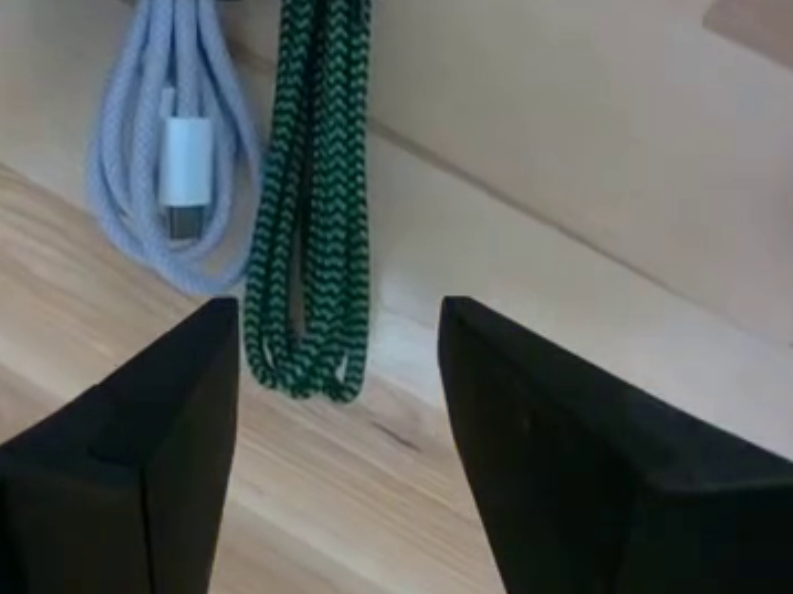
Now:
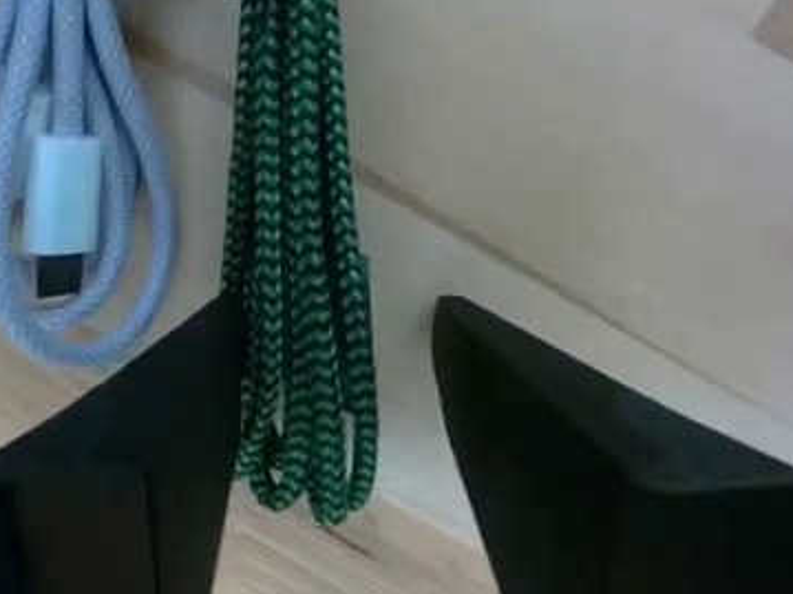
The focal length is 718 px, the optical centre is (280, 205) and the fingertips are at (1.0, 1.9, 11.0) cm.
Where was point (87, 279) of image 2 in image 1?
[206, 226]
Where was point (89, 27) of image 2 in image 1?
[201, 36]
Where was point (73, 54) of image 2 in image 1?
[190, 56]
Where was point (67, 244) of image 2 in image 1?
[194, 197]
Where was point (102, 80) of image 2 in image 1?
[211, 75]
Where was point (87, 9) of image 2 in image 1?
[199, 22]
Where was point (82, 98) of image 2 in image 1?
[197, 89]
